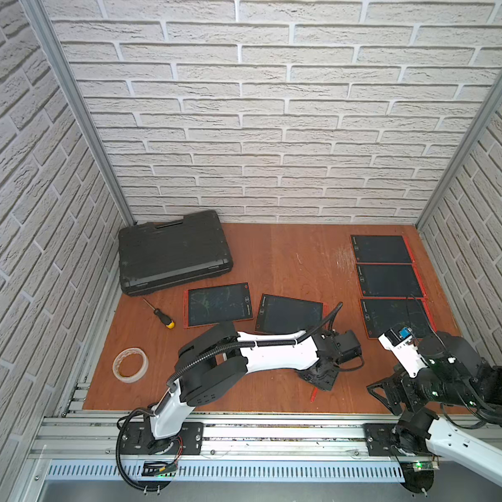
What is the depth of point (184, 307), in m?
0.990
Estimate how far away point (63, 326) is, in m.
0.851
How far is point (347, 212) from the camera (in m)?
1.234
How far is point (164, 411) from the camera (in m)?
0.579
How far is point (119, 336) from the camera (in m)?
0.931
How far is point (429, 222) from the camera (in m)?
1.222
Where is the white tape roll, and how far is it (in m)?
(124, 352), 0.879 m
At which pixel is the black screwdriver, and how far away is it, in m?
(170, 324), 0.933 m
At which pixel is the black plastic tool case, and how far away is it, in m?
(193, 247), 1.080 m
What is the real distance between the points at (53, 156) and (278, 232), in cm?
76.0
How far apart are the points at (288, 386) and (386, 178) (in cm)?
79.7
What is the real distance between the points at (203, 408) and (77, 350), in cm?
43.9
